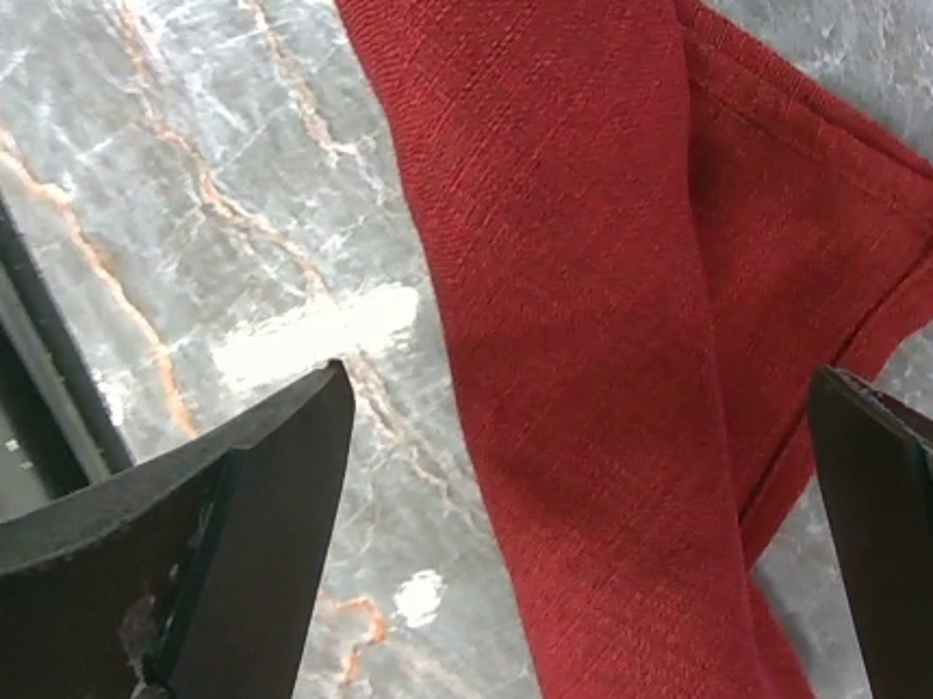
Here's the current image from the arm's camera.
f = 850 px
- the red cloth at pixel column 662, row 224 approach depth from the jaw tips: 2.2 centimeters
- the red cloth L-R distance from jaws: 1.5 centimeters to the right
